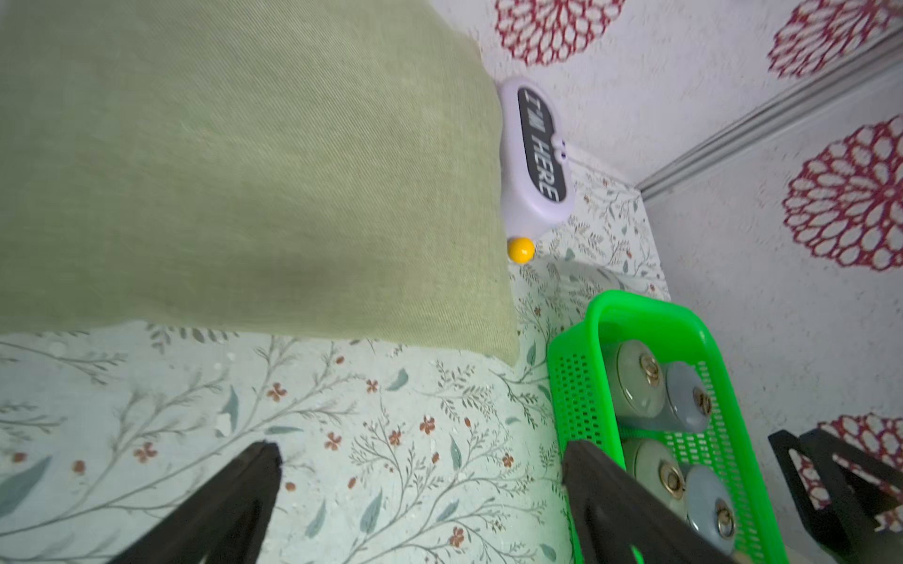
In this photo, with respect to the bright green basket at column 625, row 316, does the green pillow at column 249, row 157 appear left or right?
Left.
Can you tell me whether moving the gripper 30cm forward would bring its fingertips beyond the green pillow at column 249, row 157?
Yes.
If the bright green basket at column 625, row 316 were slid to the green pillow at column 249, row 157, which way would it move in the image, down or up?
Up.
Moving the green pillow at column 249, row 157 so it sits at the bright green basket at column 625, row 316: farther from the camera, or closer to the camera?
Farther.
